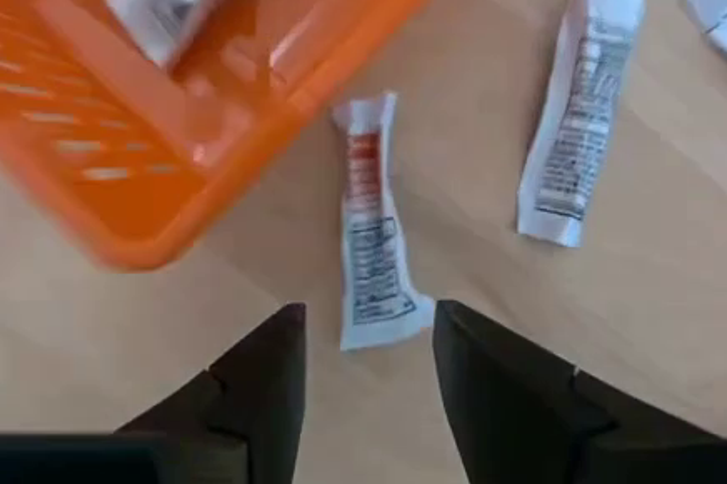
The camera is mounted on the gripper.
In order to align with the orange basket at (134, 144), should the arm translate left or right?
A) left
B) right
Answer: A
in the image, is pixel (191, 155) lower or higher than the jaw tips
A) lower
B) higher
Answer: B
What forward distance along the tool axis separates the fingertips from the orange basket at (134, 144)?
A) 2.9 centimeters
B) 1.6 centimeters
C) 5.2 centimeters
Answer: B
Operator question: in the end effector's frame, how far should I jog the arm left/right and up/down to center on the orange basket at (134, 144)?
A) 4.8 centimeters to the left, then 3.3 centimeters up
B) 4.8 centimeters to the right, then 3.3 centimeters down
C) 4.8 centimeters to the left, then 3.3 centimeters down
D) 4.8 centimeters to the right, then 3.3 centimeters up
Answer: A
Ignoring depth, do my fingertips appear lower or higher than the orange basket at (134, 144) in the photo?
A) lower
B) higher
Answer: A
